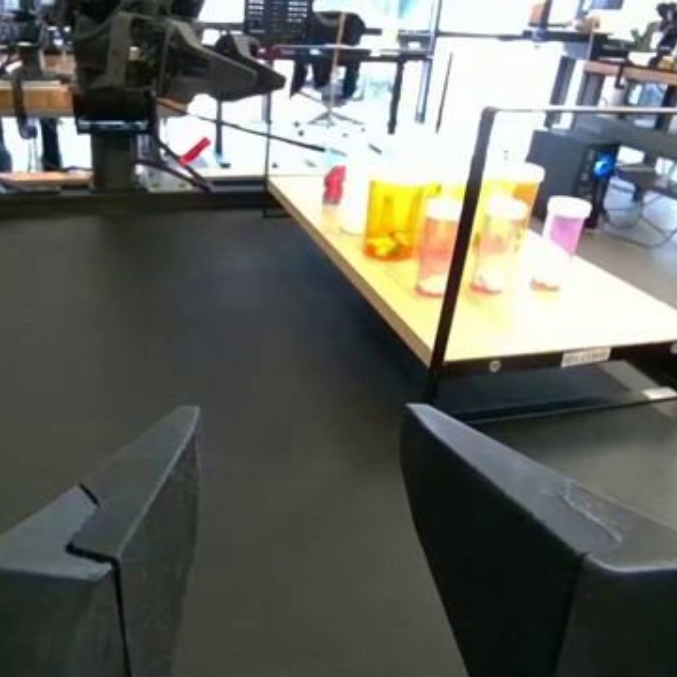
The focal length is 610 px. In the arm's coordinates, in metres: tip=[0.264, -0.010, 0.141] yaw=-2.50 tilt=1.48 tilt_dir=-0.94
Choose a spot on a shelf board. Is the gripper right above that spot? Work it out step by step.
Shelf board: at (527, 326)
Where the gripper would land: below the picture
Offset right in the picture ≈ 0.161 m
Offset up in the picture ≈ 0.253 m
Picture right, in the arm's axes = (cos(yaw), sin(yaw)) = (cos(-2.50), sin(-2.50)) = (-0.801, -0.598)
Picture up, in the arm's axes = (-sin(yaw), cos(yaw)) = (0.598, -0.801)
Move = offset right · picture right + offset up · picture up = 0.161 · (-0.801, -0.598) + 0.253 · (0.598, -0.801) = (0.022, -0.299) m
Target = tip + move = (0.264, -0.010) + (0.022, -0.299) = (0.286, -0.309) m
Length of the move = √(0.022² + (-0.299)²) = 0.300 m
Lined up (within 0.02 m)? 0.300 ≥ 0.02, so no
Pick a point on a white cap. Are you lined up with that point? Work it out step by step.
White cap: at (506, 207)
Where the gripper would land: below the picture
Offset right in the picture ≈ 0.158 m
Offset up in the picture ≈ 0.317 m
Picture right, in the arm's axes = (cos(yaw), sin(yaw)) = (cos(-2.50), sin(-2.50)) = (-0.801, -0.598)
Picture up, in the arm's axes = (-sin(yaw), cos(yaw)) = (0.598, -0.801)
Move = offset right · picture right + offset up · picture up = 0.158 · (-0.801, -0.598) + 0.317 · (0.598, -0.801) = (0.063, -0.348) m
Target = tip + move = (0.264, -0.010) + (0.063, -0.348) = (0.327, -0.358) m
Length of the move = √(0.063² + (-0.348)²) = 0.354 m
Lined up (within 0.02 m)? 0.354 ≥ 0.02, so no
